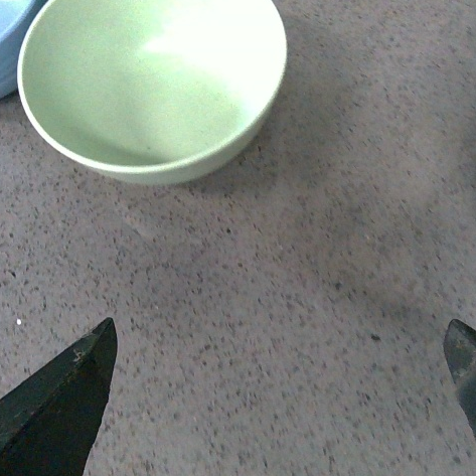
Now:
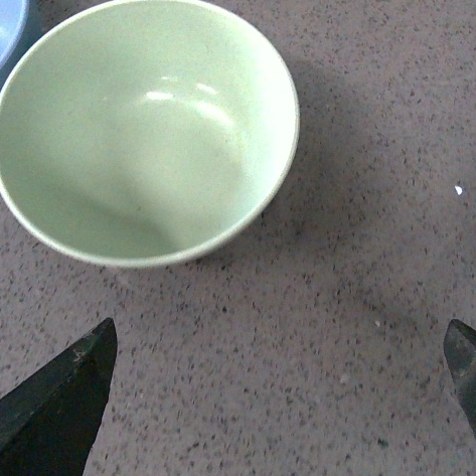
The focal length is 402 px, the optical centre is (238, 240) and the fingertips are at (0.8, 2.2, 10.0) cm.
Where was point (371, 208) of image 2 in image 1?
[358, 139]
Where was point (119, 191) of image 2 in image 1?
[130, 134]
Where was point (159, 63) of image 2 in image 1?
[161, 19]
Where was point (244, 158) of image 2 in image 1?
[239, 100]
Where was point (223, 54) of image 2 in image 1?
[218, 4]
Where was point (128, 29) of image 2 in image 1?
out of view
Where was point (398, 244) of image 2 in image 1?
[382, 168]
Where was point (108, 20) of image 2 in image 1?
out of view
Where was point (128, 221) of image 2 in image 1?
[138, 159]
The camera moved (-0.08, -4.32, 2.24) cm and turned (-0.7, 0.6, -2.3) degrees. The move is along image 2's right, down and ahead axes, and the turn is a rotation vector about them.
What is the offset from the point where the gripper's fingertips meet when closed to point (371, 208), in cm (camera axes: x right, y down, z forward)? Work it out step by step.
In image 1: (358, 139)
Lens distortion: small
Corrected for the turn = (358, 139) rotated by (0.7, -0.6, 2.3) degrees = (358, 139)
Disparity in y = 139 - 208 = -69 px
Pixels from centre = 139 - 240 = -101 px
Depth = (focal length × move down - pixels from centre × move ahead) / disparity = (402 × (-4.32) - (-101) × 2.24) / (-69) = (-1736.64 - (-226.24)) / (-69) = -1510.4 / (-69) = 21.9 cm
Right of the camera = (x - centre x) × depth / focal length = (371 - 238) × 21.9 / 402 = 7.2 cm
Down from the camera = (y - centre y) × depth / focal length = (208 - 240) × 21.9 / 402 = -1.7 cm
Offset = (right, down, depth) - fingertips = (7.2, -1.7, 21.9) - (0.8, 2.2, 10.0) = (6.4, -3.9, 11.9) cm
If I closed now, would that point be between the fingertips? no
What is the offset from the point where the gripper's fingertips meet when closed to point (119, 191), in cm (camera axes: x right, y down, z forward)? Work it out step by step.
In image 1: (130, 134)
Lens distortion: small
Corrected for the turn = (130, 134) rotated by (0.7, -0.6, 2.3) degrees = (130, 124)
Disparity in y = 124 - 191 = -67 px
Pixels from centre = 124 - 240 = -116 px
Depth = (focal length × move down - pixels from centre × move ahead) / disparity = (402 × (-4.32) - (-116) × 2.24) / (-67) = (-1736.64 - (-259.84)) / (-67) = -1476.8 / (-67) = 22.0 cm
Right of the camera = (x - centre x) × depth / focal length = (119 - 238) × 22.0 / 402 = -6.5 cm
Down from the camera = (y - centre y) × depth / focal length = (191 - 240) × 22.0 / 402 = -2.7 cm
Offset = (right, down, depth) - fingertips = (-6.5, -2.7, 22.0) - (0.8, 2.2, 10.0) = (-7.3, -4.9, 12.0) cm
If I closed now, would that point be between the fingertips? no
